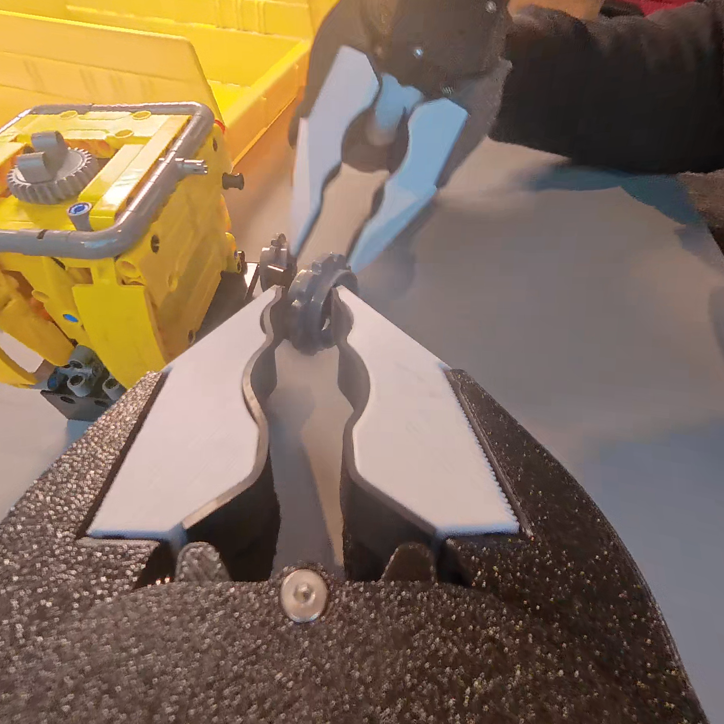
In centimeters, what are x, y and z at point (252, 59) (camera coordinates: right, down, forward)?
(-11.5, -31.4, 39.3)

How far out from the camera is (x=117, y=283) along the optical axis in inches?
4.61

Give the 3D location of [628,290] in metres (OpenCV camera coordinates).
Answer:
(0.168, -0.048, 0.284)

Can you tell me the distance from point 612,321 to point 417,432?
232mm

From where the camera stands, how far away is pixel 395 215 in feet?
0.65

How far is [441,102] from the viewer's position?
0.647 ft

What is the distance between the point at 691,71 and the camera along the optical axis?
0.28m

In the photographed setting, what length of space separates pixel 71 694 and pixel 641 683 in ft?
0.21

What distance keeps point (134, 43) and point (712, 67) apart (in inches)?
14.62

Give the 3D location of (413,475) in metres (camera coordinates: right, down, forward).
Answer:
(0.008, 0.019, 0.075)

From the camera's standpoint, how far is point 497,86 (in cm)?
20.2

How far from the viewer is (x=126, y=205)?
0.376 ft

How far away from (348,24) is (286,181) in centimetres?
14.8

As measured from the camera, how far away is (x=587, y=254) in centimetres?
30.3

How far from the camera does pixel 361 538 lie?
3.15 inches

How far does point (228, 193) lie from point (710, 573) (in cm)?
34.4

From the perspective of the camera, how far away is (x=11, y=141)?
133 millimetres
